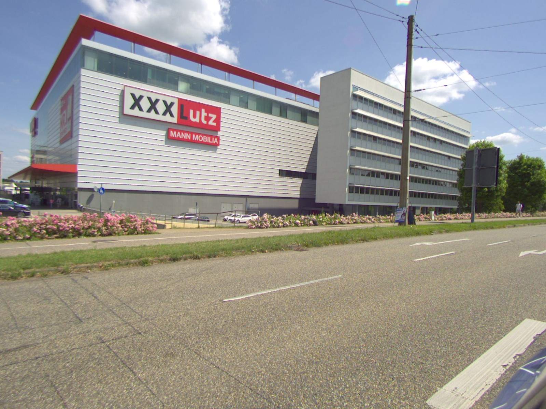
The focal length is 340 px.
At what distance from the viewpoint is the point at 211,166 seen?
209 ft

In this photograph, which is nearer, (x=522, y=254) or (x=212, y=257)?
(x=212, y=257)

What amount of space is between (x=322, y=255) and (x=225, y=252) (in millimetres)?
2744

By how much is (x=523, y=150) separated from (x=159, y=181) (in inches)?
2098

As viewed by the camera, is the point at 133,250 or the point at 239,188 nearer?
the point at 133,250

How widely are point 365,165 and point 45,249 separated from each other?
61.8 meters

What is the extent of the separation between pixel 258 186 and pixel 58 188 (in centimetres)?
3854

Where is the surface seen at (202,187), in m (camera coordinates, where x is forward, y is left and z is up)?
(62.64, 13.21, 3.09)

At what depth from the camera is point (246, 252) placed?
969 centimetres

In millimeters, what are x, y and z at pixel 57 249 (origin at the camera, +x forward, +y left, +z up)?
(8558, 5585, -1125)

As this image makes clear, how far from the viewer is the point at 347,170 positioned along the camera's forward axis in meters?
63.9

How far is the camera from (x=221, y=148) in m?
65.1

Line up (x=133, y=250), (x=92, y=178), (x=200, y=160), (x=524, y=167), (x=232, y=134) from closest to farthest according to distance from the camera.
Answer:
1. (x=133, y=250)
2. (x=524, y=167)
3. (x=92, y=178)
4. (x=200, y=160)
5. (x=232, y=134)

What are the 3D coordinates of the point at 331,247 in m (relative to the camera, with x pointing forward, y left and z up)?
(11.39, -1.94, -1.37)

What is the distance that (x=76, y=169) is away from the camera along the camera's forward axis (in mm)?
48695

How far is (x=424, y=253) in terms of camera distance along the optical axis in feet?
34.8

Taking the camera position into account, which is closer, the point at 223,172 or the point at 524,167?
the point at 524,167

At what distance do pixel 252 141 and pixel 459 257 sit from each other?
6273 centimetres

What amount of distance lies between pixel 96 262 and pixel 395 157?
74814 millimetres

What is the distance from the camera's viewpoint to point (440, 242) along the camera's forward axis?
13.5 metres

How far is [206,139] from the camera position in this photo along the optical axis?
62.4 m

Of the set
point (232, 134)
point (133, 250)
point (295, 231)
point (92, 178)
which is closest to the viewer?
point (133, 250)

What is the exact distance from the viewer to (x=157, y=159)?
56624 millimetres
